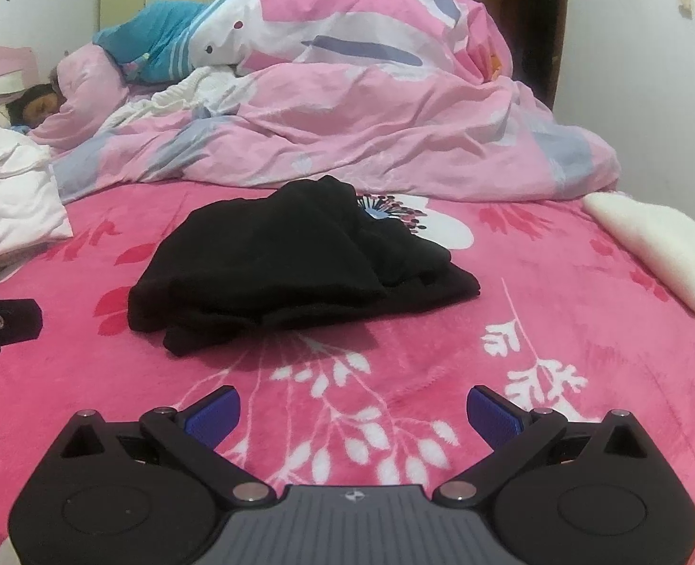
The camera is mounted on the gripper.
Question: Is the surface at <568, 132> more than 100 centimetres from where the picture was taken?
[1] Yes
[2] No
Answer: [2]

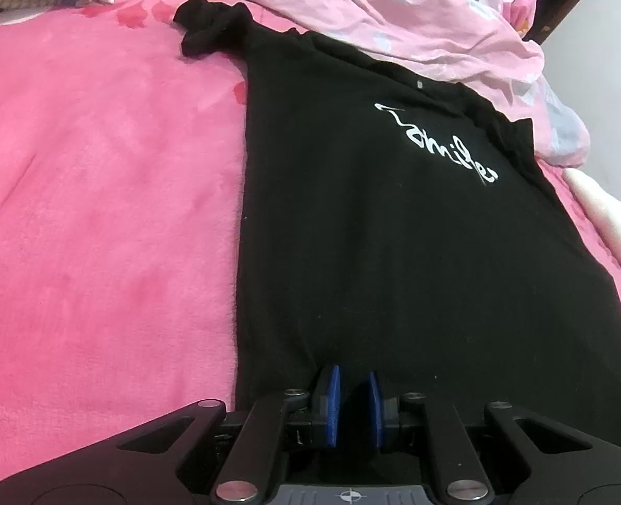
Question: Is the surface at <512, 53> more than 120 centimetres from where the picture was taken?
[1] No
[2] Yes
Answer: [1]

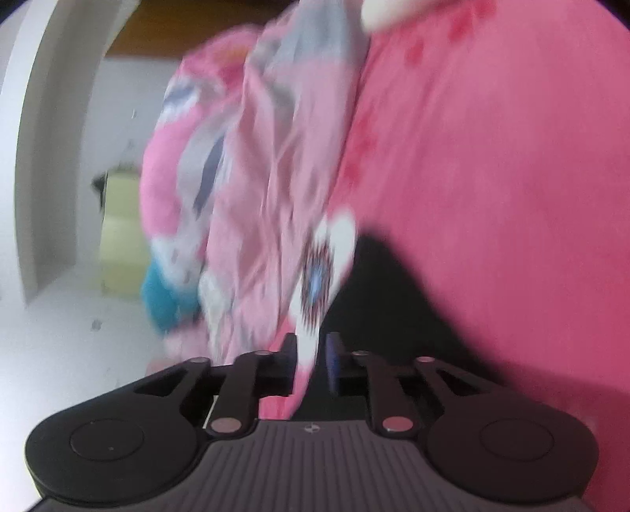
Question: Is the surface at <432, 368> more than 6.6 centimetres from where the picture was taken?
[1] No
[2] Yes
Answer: [2]

